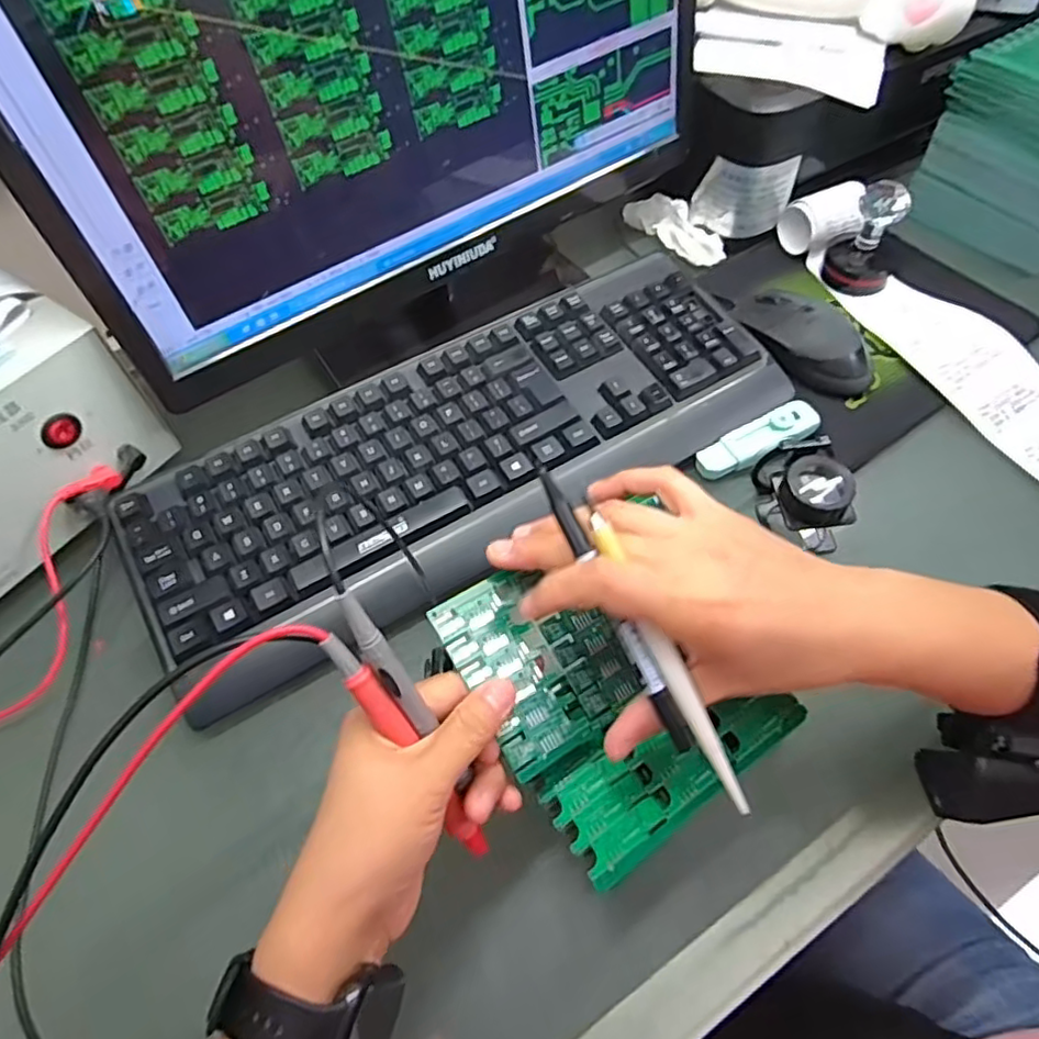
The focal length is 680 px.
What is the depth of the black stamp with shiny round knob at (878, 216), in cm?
52.7
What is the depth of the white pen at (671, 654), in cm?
28.4
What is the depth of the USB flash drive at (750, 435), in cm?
45.7
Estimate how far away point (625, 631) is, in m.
0.28
